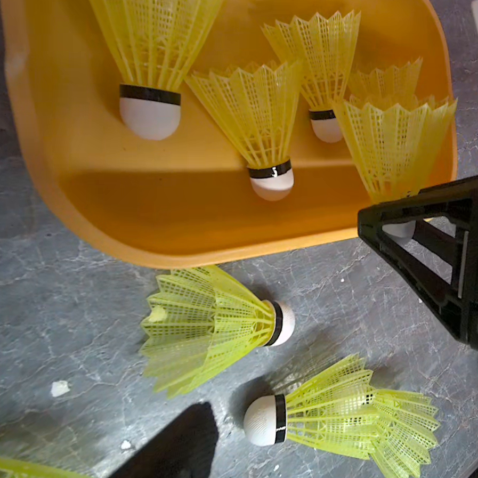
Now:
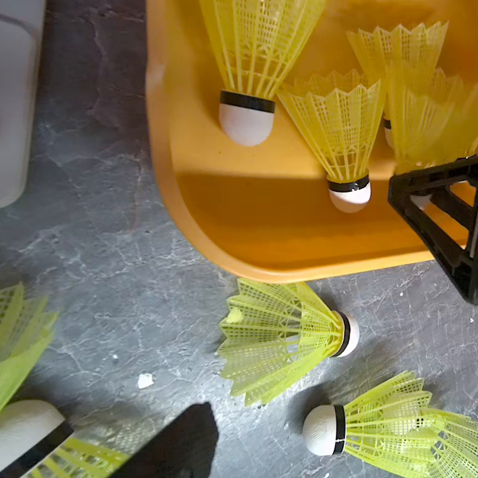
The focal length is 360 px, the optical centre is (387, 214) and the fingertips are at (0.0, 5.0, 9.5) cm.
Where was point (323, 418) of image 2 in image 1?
[262, 408]
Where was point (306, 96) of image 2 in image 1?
[211, 85]
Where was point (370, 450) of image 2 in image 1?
[313, 434]
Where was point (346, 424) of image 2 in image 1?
[287, 411]
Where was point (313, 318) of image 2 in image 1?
[230, 304]
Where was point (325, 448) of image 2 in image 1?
[266, 438]
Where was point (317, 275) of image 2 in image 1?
[234, 256]
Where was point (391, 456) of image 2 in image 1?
[334, 437]
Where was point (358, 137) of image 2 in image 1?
[271, 120]
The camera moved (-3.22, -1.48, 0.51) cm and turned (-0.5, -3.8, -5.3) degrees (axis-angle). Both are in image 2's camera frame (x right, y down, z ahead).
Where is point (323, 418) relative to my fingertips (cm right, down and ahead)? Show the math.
In image 1: (262, 408)
Lens distortion: small
Corrected for the turn = (262, 408) rotated by (0.5, 3.8, 5.3) degrees = (272, 389)
Shift in x = 272 - 323 = -51 px
Pixels from centre = 272 - 387 = -115 px
Depth = (focal length * move right - pixels from centre * move ahead) / shift = (360 * (-3.22) - (-115) * 0.51) / (-51) = (-1159.2 - (-58.65)) / (-51) = -1100.55 / (-51) = 21.6 cm
Right of the camera ≈ -3.9 cm
Down from the camera ≈ 11.5 cm
From the fingertips = (right, down, depth) - fingertips = (-3.9, 11.5, 21.6) - (0.0, 5.0, 9.5) = (-3.9, 6.5, 12.1) cm
Is that point where the fingertips would close? no
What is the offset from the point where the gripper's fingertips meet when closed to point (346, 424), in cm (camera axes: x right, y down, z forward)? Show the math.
In image 1: (287, 411)
Lens distortion: small
Corrected for the turn = (287, 411) rotated by (0.5, 3.8, 5.3) degrees = (296, 395)
Shift in x = 296 - 346 = -50 px
Pixels from centre = 296 - 387 = -91 px
Depth = (focal length * move right - pixels from centre * move ahead) / shift = (360 * (-3.22) - (-91) * 0.51) / (-50) = (-1159.2 - (-46.41)) / (-50) = -1112.79 / (-50) = 22.3 cm
Right of the camera ≈ -2.5 cm
Down from the camera ≈ 12.2 cm
From the fingertips = (right, down, depth) - fingertips = (-2.5, 12.2, 22.3) - (0.0, 5.0, 9.5) = (-2.5, 7.2, 12.8) cm
Is that point where the fingertips would close? no
